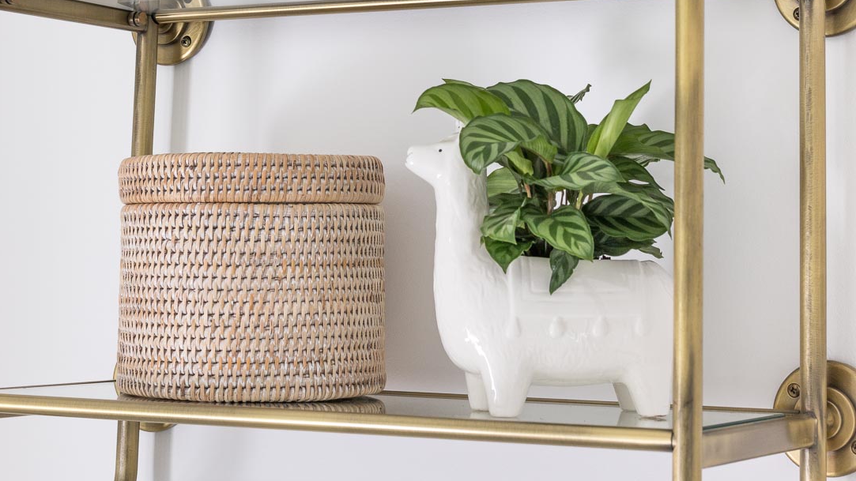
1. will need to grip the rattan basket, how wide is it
Approx. 0.18 m.
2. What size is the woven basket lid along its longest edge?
Approx. 0.19 m.
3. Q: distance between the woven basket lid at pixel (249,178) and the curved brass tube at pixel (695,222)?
Approx. 0.35 m.
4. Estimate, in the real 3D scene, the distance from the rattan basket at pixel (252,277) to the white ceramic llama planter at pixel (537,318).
Approx. 0.22 m.
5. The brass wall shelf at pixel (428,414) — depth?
Approx. 1.49 m.
